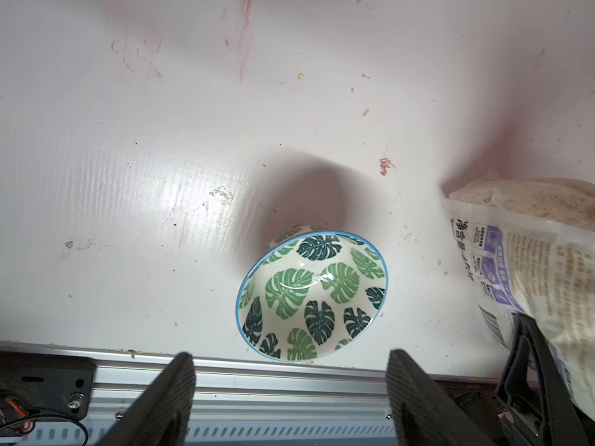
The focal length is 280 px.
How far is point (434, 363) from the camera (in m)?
0.396
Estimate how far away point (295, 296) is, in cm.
26.8
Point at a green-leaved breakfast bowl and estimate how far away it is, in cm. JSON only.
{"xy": [312, 294], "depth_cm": 27.1}
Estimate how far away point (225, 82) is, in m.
0.192
